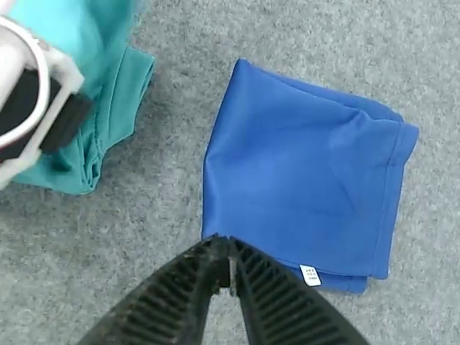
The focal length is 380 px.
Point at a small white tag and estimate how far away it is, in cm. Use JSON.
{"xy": [310, 275], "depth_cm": 30.7}
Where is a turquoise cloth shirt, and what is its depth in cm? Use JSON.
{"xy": [117, 99], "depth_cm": 24.9}
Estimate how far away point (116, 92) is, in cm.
24.9
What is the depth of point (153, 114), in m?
0.284
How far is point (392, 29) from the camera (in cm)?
36.7
